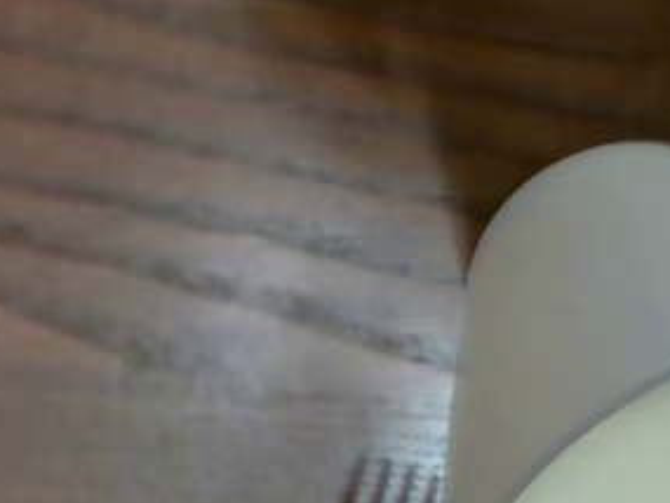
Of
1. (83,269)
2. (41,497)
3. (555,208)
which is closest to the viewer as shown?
(555,208)

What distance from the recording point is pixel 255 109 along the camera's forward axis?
0.13 m

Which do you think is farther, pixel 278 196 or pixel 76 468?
pixel 76 468

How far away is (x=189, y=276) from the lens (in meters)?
0.15

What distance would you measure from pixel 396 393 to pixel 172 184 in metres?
0.06

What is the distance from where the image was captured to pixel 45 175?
14.1cm

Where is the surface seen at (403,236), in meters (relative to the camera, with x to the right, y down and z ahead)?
(0.013, -0.003, 0.140)

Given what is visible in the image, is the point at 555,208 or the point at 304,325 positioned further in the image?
the point at 304,325

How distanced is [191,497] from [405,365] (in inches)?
2.16

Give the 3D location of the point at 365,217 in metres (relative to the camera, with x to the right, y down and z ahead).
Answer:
(0.006, -0.006, 0.140)

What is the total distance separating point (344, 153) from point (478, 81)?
2.6 cm

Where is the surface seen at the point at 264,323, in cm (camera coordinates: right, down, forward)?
(-1.3, 1.4, 14.9)

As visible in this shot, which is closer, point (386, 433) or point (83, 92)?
point (83, 92)

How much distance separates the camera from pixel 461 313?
0.14 metres

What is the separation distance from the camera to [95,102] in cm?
13.5

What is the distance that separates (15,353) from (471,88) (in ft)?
0.32

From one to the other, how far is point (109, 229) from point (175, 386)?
0.03 meters

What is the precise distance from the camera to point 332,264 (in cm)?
14.4

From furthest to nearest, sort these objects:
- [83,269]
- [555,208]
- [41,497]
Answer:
[41,497] > [83,269] > [555,208]

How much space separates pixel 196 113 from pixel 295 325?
0.04 m

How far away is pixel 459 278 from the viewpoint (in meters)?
0.14

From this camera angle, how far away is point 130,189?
141mm

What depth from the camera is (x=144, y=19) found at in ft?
0.43
